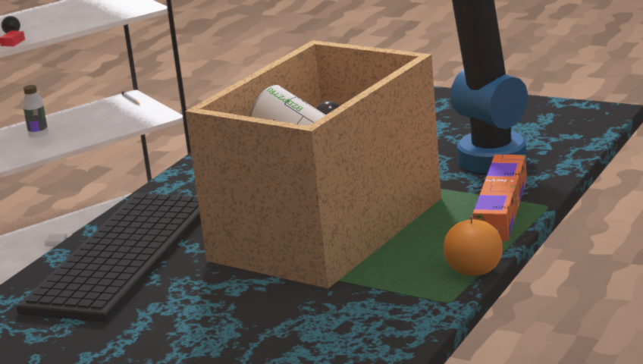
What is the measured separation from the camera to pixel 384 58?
2.05 metres

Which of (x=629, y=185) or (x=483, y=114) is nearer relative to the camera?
(x=483, y=114)

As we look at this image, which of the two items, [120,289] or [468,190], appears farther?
[468,190]

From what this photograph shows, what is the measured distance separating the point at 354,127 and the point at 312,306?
237mm

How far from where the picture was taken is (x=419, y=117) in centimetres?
201.7

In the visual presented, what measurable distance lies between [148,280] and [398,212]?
0.35 meters

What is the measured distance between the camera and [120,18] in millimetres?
3334

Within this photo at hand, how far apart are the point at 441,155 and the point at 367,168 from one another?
358 mm

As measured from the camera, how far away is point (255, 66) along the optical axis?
466.5 centimetres

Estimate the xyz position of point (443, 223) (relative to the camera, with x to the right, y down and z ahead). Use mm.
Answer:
(171, 58, 2028)

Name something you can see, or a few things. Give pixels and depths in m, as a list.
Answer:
- keyboard (114, 258): 1.987 m

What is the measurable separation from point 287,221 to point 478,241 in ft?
0.81

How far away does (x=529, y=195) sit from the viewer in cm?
208.9

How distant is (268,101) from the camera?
192.7 centimetres

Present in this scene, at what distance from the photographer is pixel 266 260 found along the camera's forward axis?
1.93 meters

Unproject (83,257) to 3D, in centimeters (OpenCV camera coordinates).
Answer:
(-32.8, 10.4, 200.7)

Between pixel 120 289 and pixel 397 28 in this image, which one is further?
pixel 397 28

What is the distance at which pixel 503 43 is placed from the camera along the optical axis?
15.223ft
